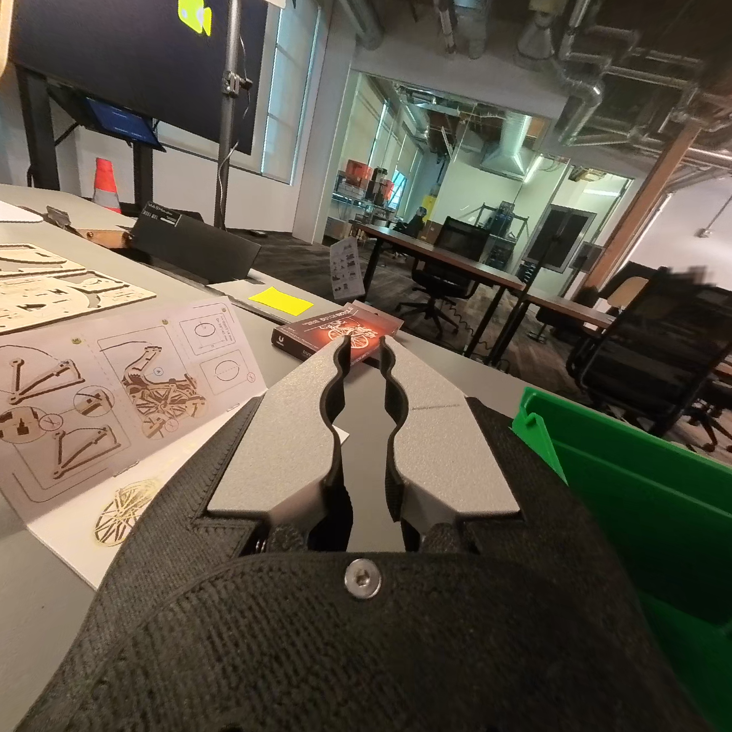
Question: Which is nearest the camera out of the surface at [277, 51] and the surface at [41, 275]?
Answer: The surface at [41, 275]

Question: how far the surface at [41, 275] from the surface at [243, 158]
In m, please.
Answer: Roughly 4.41 m

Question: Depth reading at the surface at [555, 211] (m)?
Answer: Roughly 1.67 m

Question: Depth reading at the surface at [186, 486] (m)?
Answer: Roughly 0.07 m

